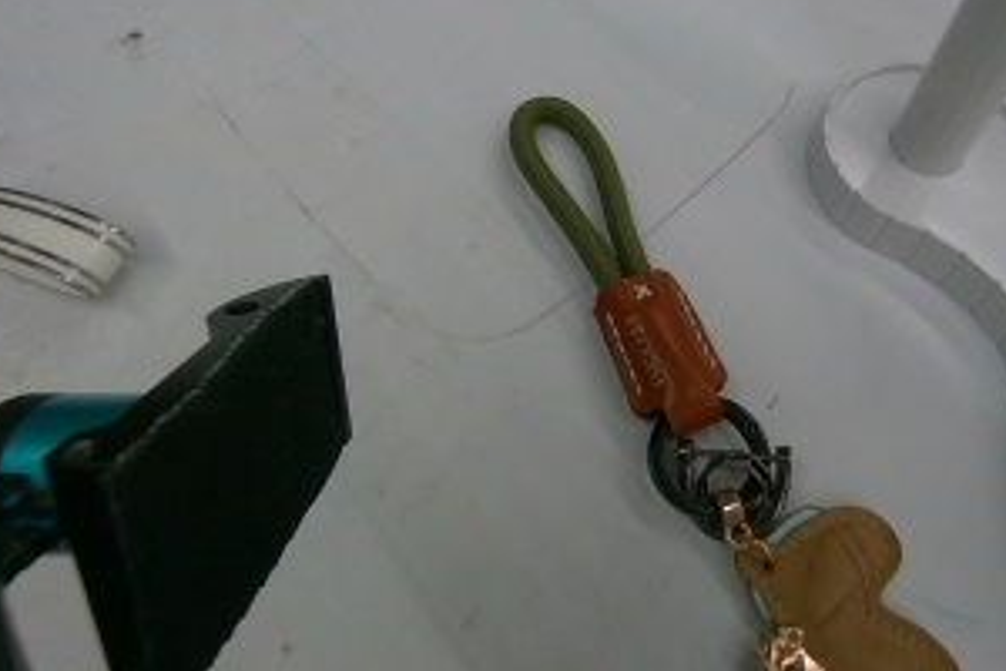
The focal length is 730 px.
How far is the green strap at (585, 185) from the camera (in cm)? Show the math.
True size ≈ 2.3 cm
Edge pixels: (548, 211), (615, 166)
Apparent size = √((615 − 548)² + (211 − 166)²) = 81 px
Depth = focal length × true size ÷ apparent size = 730 × 2.3 ÷ 81 = 20.7 cm
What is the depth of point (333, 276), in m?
0.192
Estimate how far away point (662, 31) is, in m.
0.234
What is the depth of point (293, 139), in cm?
21.3
